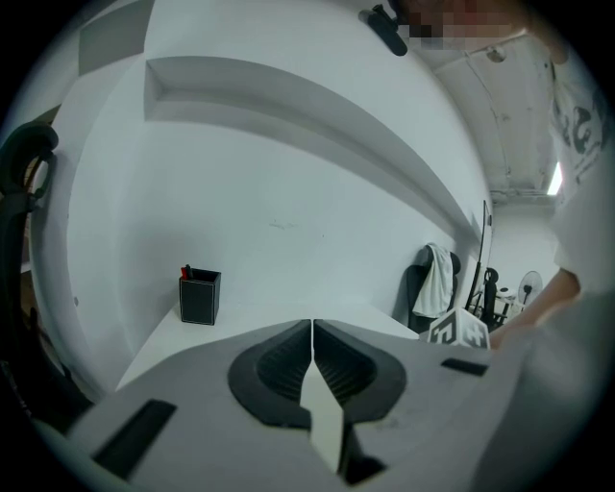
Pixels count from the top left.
The z-distance from the camera to the surface at (313, 284) is 548 millimetres.
Out of the surface at (405, 209) and the surface at (252, 229), closest to the camera is the surface at (252, 229).
Between the surface at (280, 221) and the surface at (244, 327), the nearer to the camera turns out to be the surface at (244, 327).
